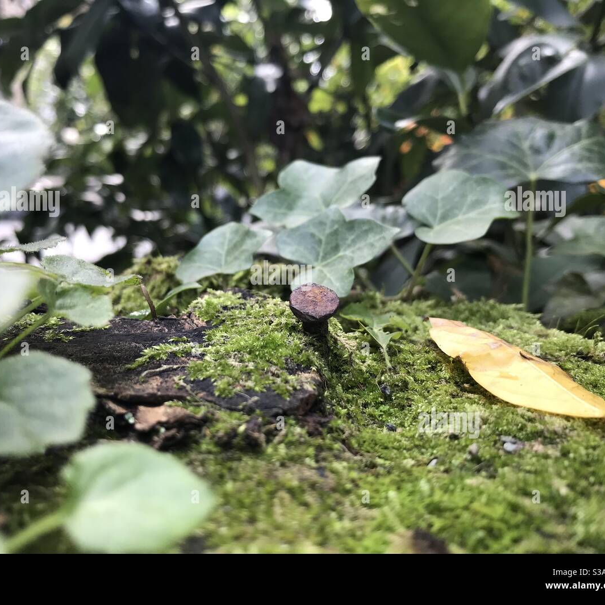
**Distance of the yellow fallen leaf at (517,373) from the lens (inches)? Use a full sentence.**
The yellow fallen leaf at (517,373) has a depth from the camera of 5.2 in.

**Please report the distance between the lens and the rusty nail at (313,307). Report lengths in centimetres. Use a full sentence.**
The rusty nail at (313,307) sits 13.5 cm from the camera.

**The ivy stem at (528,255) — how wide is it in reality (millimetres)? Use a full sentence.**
The ivy stem at (528,255) has a width of 2 mm.

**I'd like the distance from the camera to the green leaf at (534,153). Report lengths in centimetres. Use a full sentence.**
The z-distance from the camera to the green leaf at (534,153) is 20.1 cm.

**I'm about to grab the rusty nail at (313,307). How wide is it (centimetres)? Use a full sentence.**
The rusty nail at (313,307) is approximately 1.1 cm in width.

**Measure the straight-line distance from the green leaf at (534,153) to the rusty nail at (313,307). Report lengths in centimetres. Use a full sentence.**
A string stretched from the green leaf at (534,153) to the rusty nail at (313,307) would measure 11.5 cm.

